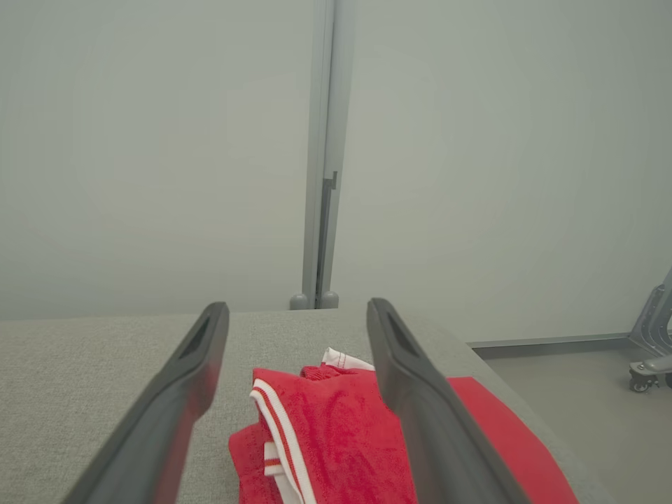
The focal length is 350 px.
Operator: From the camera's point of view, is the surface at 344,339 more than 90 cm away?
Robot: no
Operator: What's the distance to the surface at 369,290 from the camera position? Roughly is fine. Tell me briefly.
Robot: About 76 cm from the camera.
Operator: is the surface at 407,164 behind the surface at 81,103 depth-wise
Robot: yes
